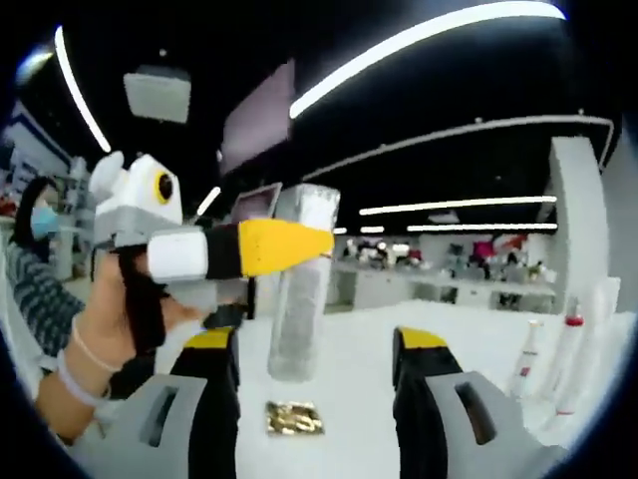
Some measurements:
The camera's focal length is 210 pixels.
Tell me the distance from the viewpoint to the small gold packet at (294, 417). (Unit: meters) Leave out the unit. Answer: 0.181
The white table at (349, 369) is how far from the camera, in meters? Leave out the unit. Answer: 0.319
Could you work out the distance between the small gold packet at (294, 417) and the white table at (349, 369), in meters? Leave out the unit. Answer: 0.163
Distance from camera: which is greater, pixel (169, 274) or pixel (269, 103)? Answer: pixel (269, 103)
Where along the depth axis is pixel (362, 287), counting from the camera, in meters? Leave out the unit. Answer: 2.979
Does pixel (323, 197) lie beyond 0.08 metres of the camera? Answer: yes
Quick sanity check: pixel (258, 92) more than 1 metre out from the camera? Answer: no
